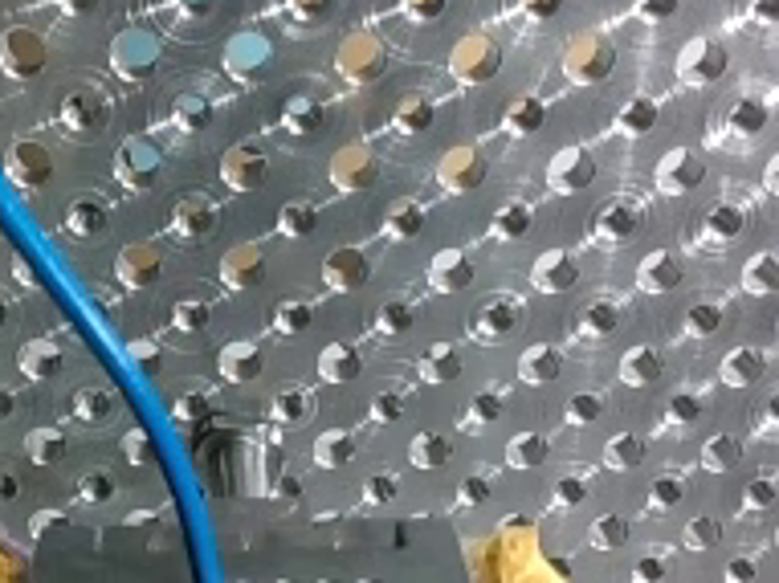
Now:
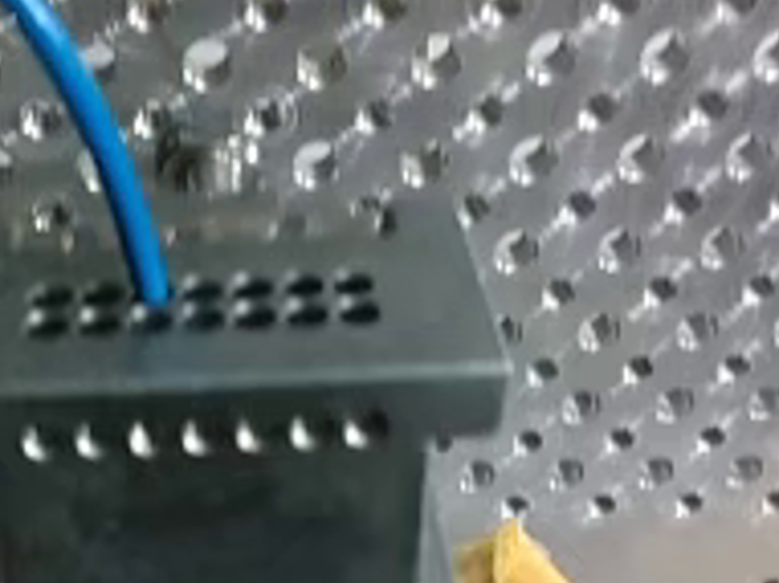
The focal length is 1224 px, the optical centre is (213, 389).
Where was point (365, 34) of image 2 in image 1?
[376, 340]
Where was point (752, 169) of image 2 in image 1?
[725, 465]
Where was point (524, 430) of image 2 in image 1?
out of view
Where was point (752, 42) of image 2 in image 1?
[715, 356]
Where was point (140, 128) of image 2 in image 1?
[179, 412]
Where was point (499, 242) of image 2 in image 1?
[498, 522]
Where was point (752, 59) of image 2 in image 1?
[716, 370]
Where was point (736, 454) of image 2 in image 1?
out of view
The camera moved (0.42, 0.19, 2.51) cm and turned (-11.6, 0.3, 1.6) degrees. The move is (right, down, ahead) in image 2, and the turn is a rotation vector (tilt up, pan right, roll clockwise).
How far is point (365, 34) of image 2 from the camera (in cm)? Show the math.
Match in image 1: (376, 340)
Lens distortion: small
With the camera's turn undone = (376, 340) rotated by (11.6, -0.3, -1.6) degrees = (369, 82)
Disparity in y = 82 - 34 = 48 px
Pixels from centre = 82 - 389 = -307 px
Depth = (focal length · move down - pixels from centre · move ahead) / disparity = (1224 · 0.19 - (-307) · 2.51) / 48 = (232.56 - (-770.57)) / 48 = 1003.13 / 48 = 20.9 cm
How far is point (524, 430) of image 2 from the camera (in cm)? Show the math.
Match in image 1: out of view, so can't triangulate
Estimated depth ≈ 27.1 cm
